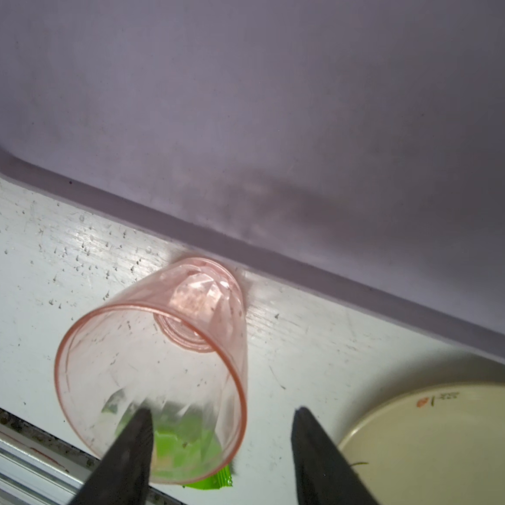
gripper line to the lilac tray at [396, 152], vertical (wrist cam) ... Up: 6.7cm
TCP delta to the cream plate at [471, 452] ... Right: 14.7cm, then down: 8.6cm, then forward: 4.1cm
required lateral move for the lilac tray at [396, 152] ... Right
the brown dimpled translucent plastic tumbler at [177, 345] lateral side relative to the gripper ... Left
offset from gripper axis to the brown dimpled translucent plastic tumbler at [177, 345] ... Left: 2.8cm, then down: 4.6cm
